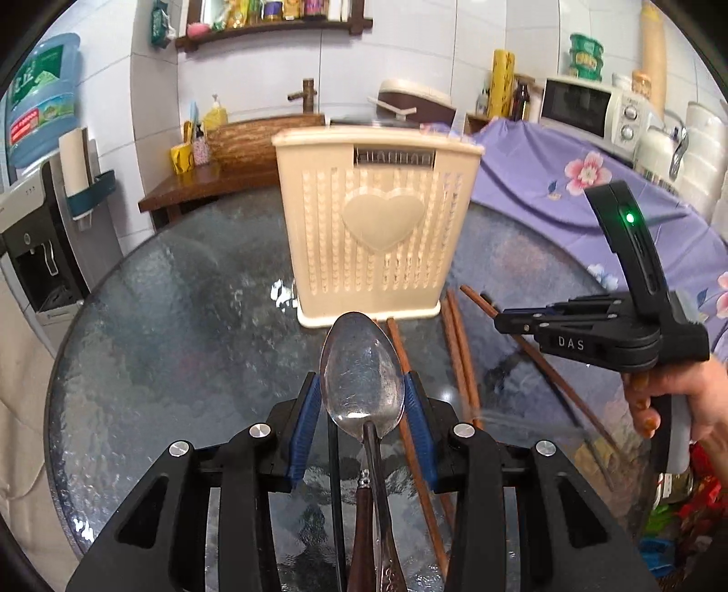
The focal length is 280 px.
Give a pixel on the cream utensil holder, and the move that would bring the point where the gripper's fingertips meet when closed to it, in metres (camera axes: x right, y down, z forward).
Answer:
(378, 228), offset (0.010, -0.088, 0.058)

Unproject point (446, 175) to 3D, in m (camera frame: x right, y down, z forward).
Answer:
(0.056, -0.088, 0.169)

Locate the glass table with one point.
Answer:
(182, 346)

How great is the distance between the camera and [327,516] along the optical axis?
128 mm

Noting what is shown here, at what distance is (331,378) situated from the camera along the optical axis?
0.390 ft

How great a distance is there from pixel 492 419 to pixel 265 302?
0.755ft

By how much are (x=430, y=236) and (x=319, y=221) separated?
0.083m

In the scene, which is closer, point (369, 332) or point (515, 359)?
point (369, 332)

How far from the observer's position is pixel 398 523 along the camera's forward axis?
0.126m

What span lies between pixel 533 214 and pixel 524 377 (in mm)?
638

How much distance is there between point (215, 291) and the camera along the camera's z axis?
0.909 feet

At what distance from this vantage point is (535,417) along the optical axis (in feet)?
0.582

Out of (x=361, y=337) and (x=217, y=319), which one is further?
(x=217, y=319)

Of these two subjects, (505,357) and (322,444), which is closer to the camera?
(322,444)

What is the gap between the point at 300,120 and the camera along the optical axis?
24.92 inches

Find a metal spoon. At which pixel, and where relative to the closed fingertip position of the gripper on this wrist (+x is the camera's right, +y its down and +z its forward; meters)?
(362, 371), offset (0.000, -0.006, -0.012)

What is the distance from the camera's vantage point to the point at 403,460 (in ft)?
0.518

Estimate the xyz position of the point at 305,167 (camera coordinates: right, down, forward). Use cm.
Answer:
(-3.5, -8.3, 15.1)

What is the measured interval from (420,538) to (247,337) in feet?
0.676

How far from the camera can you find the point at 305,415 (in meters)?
0.090
